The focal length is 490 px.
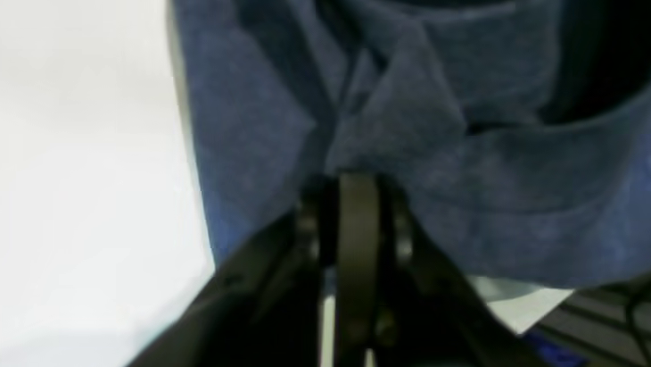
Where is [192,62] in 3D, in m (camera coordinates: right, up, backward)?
(-0.042, 0.038, -0.162)

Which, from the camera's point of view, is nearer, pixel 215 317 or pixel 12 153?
pixel 215 317

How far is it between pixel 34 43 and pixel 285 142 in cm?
8.0

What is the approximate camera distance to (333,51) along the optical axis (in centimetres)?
16.5

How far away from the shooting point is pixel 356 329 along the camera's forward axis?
0.312 feet

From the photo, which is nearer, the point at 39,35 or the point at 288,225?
the point at 288,225

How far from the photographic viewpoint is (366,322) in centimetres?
9.5

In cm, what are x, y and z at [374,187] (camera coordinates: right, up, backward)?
(1.1, -0.1, -10.2)

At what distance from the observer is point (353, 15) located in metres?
0.163

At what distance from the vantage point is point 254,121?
16.3 centimetres

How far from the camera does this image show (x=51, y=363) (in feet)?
0.534

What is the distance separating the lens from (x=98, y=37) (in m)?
0.160

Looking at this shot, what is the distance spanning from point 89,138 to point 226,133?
4.3 cm

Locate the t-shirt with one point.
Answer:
(450, 83)

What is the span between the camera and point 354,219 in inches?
3.75

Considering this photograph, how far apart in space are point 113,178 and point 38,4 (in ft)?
0.180

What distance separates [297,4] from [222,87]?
0.116 ft
